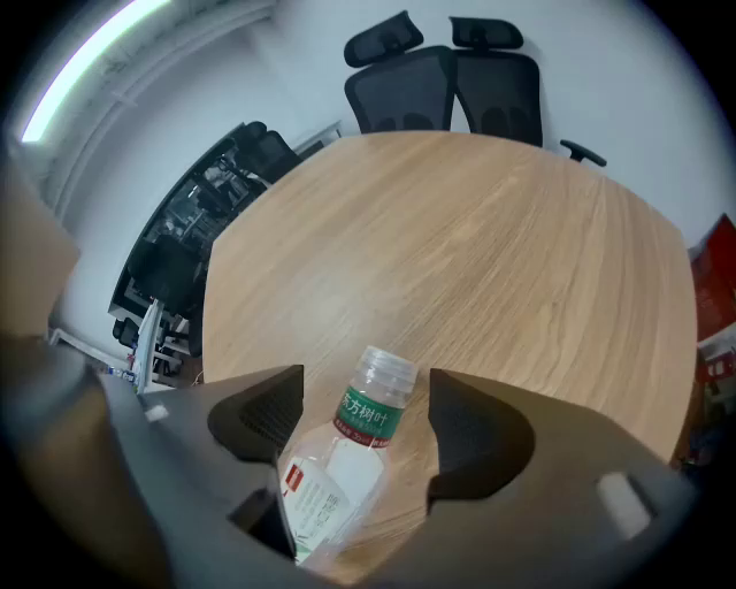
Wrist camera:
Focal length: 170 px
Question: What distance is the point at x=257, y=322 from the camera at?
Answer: approx. 7.3 inches

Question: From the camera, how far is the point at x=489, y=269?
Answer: approx. 4.6 inches

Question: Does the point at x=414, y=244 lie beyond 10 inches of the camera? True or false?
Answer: false

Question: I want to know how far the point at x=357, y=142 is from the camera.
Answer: approx. 17.4 inches

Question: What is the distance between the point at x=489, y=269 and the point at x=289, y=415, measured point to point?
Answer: approx. 6.2 inches

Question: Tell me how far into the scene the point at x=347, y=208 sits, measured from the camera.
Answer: approx. 9.1 inches

